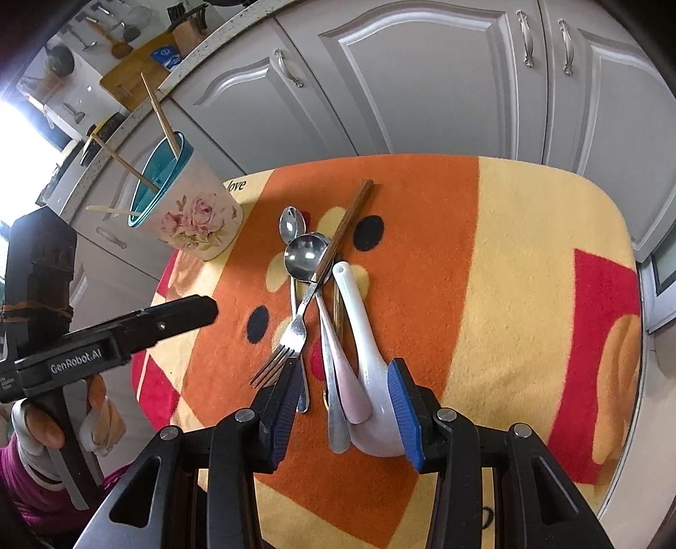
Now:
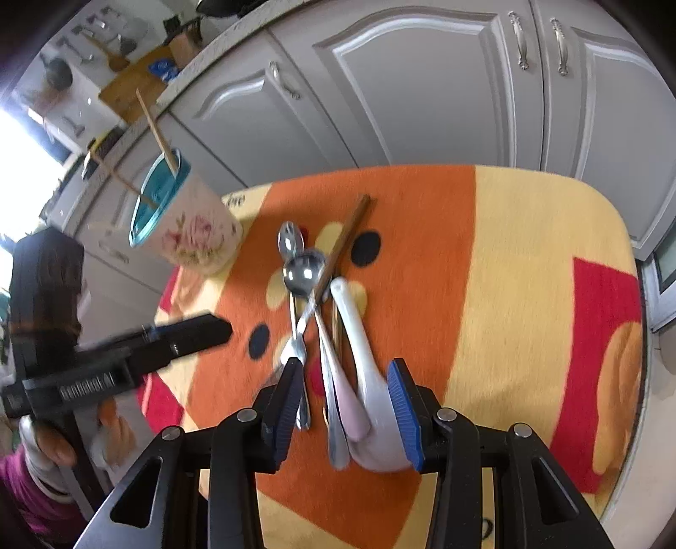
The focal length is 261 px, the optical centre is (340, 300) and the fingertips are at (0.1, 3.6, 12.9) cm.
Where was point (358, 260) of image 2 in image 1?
[360, 244]
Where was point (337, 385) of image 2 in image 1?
[338, 368]
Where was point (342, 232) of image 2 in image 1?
[344, 216]
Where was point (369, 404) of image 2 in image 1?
[370, 388]
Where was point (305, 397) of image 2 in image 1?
[304, 380]
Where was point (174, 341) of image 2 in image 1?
[162, 318]
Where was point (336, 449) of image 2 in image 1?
[336, 432]
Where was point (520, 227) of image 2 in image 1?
[522, 219]
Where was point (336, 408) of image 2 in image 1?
[337, 390]
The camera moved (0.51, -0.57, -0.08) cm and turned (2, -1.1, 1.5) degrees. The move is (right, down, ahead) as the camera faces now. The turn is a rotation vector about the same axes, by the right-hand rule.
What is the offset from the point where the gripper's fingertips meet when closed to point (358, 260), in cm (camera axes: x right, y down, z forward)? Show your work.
In image 1: (360, 244)
Lens distortion: small
With the camera's turn undone = (360, 244) rotated by (-2, 1.1, -1.5) degrees = (364, 253)
Shift in y = 253 - 260 = -7 px, too small to triangulate
Estimated depth: about 21.7 cm
Right of the camera = (x - centre x) * depth / focal length = (358 - 340) * 21.7 / 261 = 1.5 cm
Down from the camera = (y - centre y) * depth / focal length = (260 - 300) * 21.7 / 261 = -3.3 cm
Offset = (right, down, depth) - fingertips = (1.5, -3.3, 21.7) - (0.1, 3.6, 12.9) = (1.4, -6.9, 8.8) cm
Between the fingers? no
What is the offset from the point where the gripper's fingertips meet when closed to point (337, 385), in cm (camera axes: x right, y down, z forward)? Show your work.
In image 1: (338, 368)
Lens distortion: small
With the camera's turn undone = (338, 368) rotated by (-2, 1.1, -1.5) degrees = (345, 378)
Shift in x = 345 - 337 = 8 px, too small to triangulate
Estimated depth: about 16.8 cm
Right of the camera: about -0.2 cm
Down from the camera: about 5.7 cm
Offset = (right, down, depth) - fingertips = (-0.2, 5.7, 16.8) - (0.1, 3.6, 12.9) = (-0.3, 2.1, 3.9) cm
Between the fingers? no
